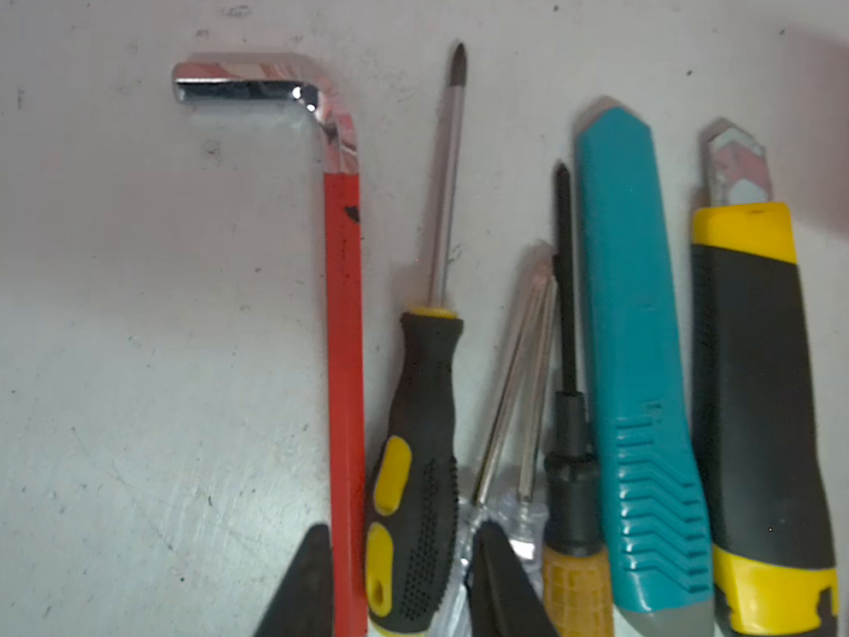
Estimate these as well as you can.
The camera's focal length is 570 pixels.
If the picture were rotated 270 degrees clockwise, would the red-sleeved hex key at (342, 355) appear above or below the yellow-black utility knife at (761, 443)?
below

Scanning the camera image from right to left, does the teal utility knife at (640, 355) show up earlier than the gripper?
yes

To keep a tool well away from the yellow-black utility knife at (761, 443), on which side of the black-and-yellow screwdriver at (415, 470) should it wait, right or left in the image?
left

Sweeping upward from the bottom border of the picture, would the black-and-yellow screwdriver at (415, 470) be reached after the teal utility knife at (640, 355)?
no

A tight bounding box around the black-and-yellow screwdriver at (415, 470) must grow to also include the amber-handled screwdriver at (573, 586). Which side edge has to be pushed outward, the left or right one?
right

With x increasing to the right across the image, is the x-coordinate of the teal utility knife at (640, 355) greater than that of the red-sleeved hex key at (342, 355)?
yes

